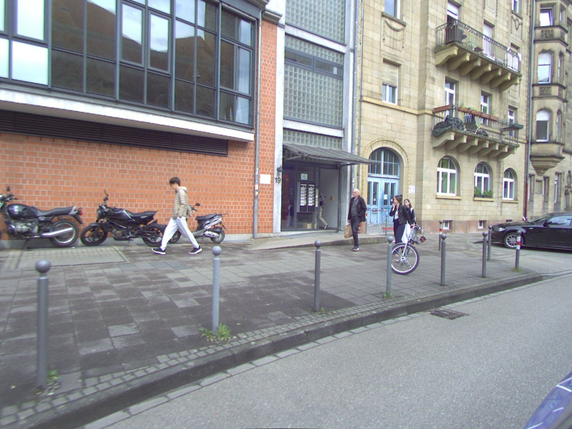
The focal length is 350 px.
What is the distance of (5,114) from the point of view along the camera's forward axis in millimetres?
8054

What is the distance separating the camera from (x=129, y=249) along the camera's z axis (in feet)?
27.6

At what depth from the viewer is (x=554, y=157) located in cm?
2278

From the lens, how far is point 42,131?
845 centimetres

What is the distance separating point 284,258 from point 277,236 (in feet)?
11.7

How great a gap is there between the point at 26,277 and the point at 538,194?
2775 cm

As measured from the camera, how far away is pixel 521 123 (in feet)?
72.2

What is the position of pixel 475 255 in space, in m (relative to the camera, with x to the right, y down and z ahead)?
(5.56, 1.17, 10.48)

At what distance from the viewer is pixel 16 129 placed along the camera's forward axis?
26.8 ft

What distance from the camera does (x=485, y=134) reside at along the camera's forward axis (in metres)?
17.0

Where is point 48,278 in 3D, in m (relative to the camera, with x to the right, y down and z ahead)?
(-3.82, 0.99, 5.68)

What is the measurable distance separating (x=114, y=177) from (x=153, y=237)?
1983 mm

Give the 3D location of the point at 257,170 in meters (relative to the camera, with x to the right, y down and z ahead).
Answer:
(-0.93, -1.39, 11.71)

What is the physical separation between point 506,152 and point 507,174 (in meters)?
3.69

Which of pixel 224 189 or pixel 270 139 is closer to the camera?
pixel 224 189

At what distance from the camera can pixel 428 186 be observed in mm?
16352

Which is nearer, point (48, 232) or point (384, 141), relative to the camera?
point (48, 232)

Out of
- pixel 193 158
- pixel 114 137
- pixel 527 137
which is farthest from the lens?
pixel 527 137

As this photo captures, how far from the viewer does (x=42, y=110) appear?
8062 millimetres

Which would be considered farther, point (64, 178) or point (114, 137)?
point (114, 137)

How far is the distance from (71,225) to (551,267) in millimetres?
12182

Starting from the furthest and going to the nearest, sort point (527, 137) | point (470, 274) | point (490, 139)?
point (527, 137)
point (490, 139)
point (470, 274)

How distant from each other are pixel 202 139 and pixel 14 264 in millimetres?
5703
